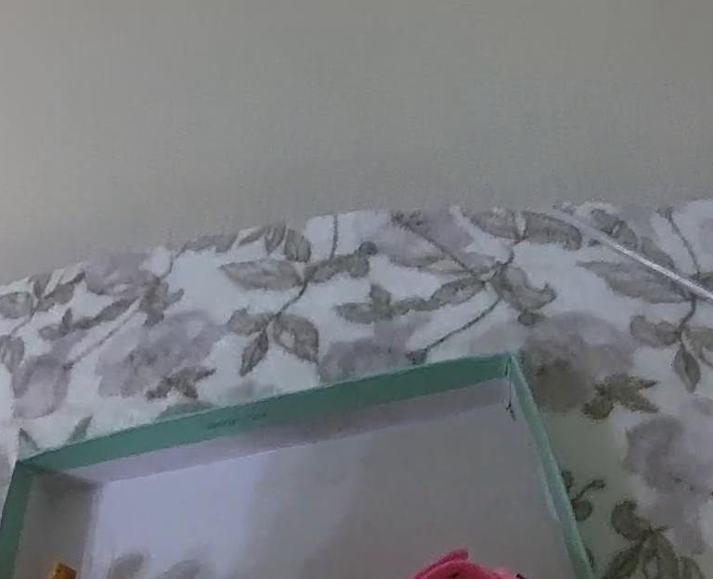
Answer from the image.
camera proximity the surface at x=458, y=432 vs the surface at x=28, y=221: surface at x=458, y=432
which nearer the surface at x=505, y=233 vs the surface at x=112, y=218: surface at x=505, y=233
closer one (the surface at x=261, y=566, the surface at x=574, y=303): surface at x=261, y=566
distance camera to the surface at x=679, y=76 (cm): 29.7
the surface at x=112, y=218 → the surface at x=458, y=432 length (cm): 30.8
